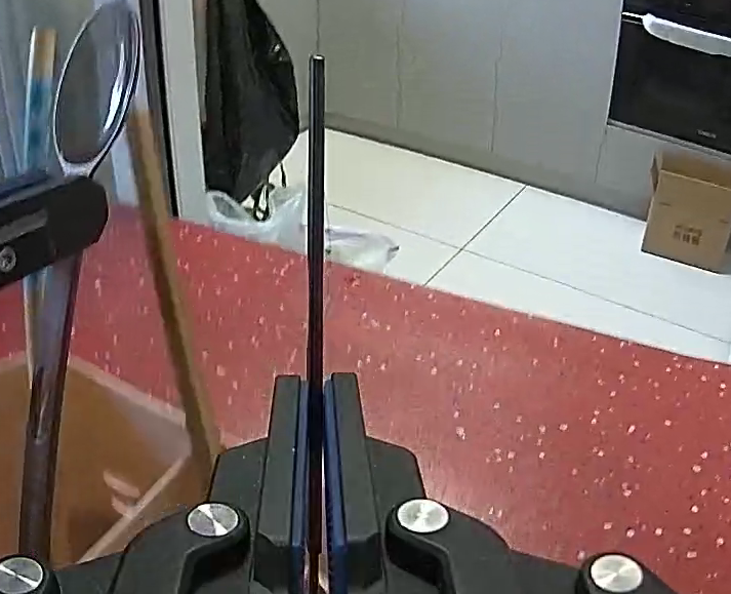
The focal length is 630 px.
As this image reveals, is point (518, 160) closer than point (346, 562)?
No

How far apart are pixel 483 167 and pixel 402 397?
171.7cm

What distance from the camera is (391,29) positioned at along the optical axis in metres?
1.905

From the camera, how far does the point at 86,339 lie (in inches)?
15.19

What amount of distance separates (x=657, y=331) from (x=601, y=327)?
0.141 m

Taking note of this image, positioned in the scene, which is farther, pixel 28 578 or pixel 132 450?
pixel 132 450

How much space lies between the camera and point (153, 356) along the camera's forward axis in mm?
380

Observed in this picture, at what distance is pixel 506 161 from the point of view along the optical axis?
1.919 meters

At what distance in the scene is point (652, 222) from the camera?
5.074ft

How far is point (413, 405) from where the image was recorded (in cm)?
35.8

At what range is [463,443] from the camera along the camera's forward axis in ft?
1.095

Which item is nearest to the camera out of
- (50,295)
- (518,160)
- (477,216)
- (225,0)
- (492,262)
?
(50,295)

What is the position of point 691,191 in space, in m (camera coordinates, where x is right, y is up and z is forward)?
(0.843, 0.250, 1.456)

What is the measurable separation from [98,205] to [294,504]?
100mm

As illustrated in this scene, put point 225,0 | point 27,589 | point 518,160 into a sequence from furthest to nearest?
point 518,160, point 225,0, point 27,589

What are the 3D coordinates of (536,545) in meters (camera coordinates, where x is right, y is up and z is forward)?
(0.083, -0.119, 0.278)

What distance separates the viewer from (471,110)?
1899 millimetres

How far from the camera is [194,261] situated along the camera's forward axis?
47.5 centimetres

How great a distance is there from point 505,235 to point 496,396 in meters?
1.348

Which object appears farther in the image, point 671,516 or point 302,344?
point 302,344

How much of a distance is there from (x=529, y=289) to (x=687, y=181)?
1.696ft

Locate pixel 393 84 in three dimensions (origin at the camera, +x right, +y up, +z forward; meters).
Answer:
(0.098, 0.695, 2.004)

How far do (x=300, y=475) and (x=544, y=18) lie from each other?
5.907 ft
